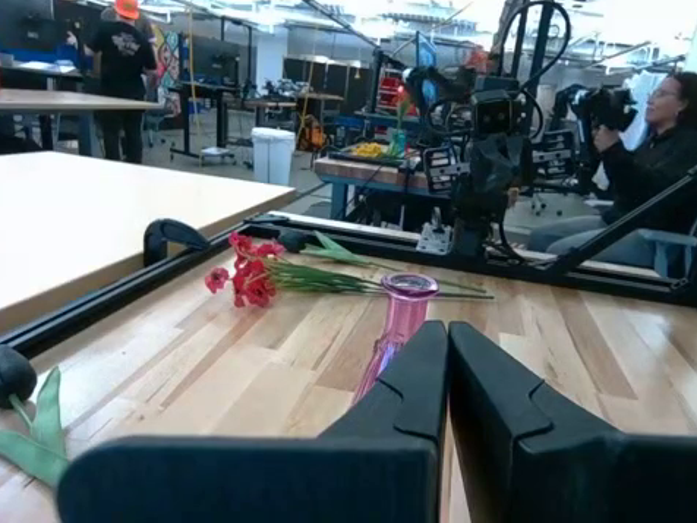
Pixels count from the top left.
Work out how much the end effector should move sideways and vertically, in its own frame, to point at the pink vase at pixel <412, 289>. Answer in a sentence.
Move 8 millimeters to the left and 48 millimeters down.

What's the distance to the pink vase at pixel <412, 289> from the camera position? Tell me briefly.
Estimated at 264 millimeters.

